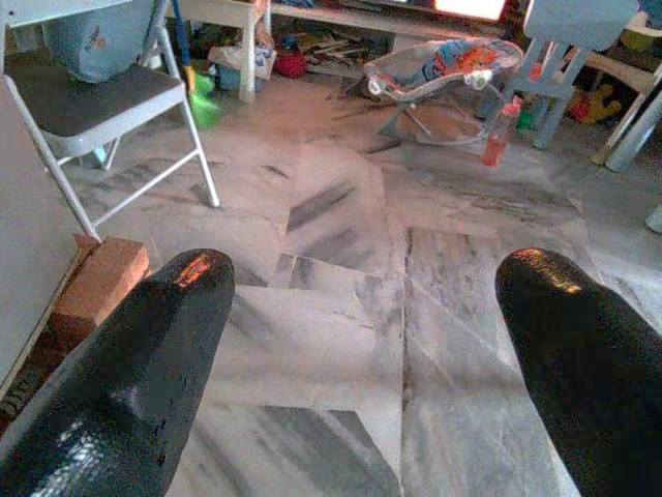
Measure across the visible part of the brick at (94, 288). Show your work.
Physical size ≈ 22.4 cm
Edge pixels: (54, 332), (138, 242)
Apparent size = √((138 − 54)² + (332 − 242)²) = 123 px
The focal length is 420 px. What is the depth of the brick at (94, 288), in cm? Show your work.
Depth = focal length × physical size / apparent size = 420 × 22.4 / 123 = 76.5 cm
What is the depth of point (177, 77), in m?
1.047
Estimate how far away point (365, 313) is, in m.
1.062
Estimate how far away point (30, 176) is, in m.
0.638
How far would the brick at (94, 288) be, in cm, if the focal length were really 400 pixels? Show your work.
Depth = focal length × physical size / apparent size = 400 × 22.4 / 123 = 72.8 cm
